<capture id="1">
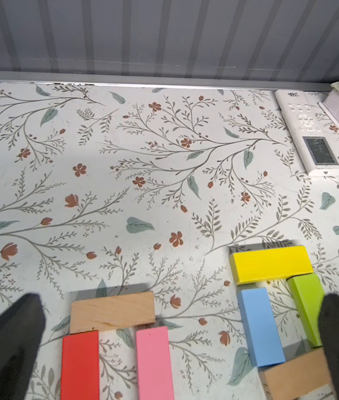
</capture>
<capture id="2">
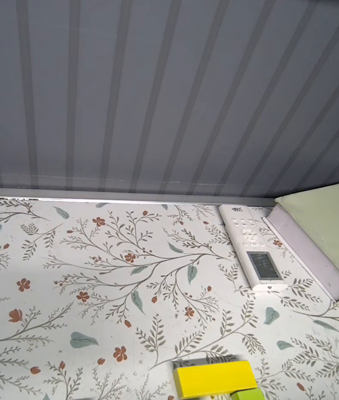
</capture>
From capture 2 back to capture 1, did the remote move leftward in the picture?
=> no
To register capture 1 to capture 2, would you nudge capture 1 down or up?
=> down
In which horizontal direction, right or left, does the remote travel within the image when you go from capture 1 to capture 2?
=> left
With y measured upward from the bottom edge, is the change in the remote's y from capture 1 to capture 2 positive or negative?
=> negative
